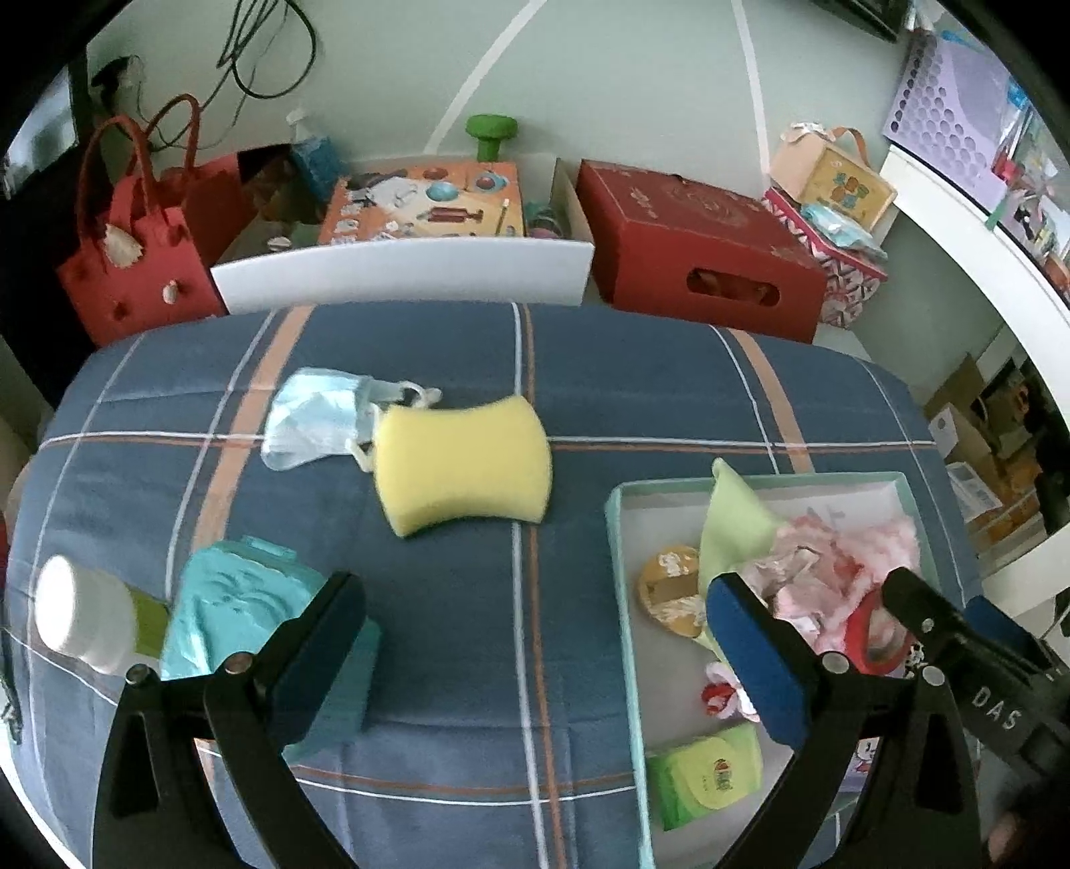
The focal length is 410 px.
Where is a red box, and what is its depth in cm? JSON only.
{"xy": [681, 249], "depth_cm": 40.1}
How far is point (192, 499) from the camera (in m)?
0.213
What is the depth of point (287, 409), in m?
0.217
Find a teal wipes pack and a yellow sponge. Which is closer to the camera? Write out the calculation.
Teal wipes pack: pixel (239, 589), depth ≈ 12.0 cm
Yellow sponge: pixel (443, 466), depth ≈ 21.5 cm
Compare the depths: 12.0 < 21.5
Closer: teal wipes pack
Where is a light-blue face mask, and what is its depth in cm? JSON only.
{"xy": [325, 412], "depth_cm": 22.6}
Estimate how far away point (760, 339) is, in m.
0.373
